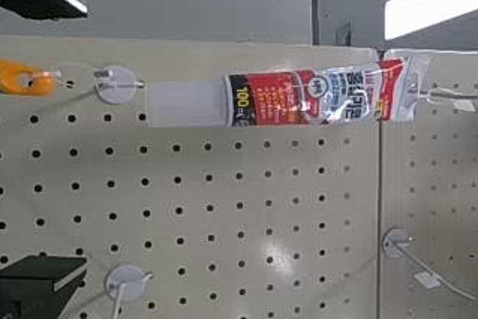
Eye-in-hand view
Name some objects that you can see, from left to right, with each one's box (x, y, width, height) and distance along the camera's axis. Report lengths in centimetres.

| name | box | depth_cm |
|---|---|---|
| metal pegboard hook | [94, 66, 51, 39] | 27.3 |
| metal pegboard hook | [105, 264, 48, 55] | 28.9 |
| red glue tube | [147, 55, 283, 72] | 23.0 |
| metal pegboard hook | [382, 228, 95, 73] | 35.7 |
| white price tag | [415, 273, 26, 16] | 29.1 |
| white price tag | [453, 100, 24, 12] | 27.8 |

